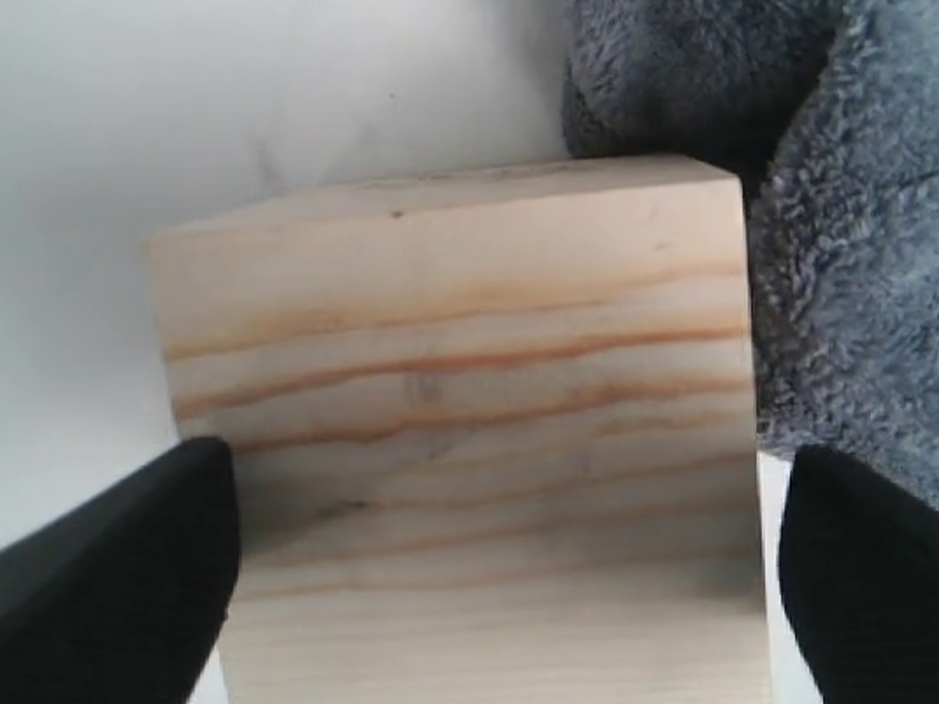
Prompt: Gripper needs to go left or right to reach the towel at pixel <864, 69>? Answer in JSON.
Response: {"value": "right"}

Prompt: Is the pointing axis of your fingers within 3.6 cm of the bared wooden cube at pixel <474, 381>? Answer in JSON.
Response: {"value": true}

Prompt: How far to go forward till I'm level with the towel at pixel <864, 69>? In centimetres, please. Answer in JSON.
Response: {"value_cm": 1.5}

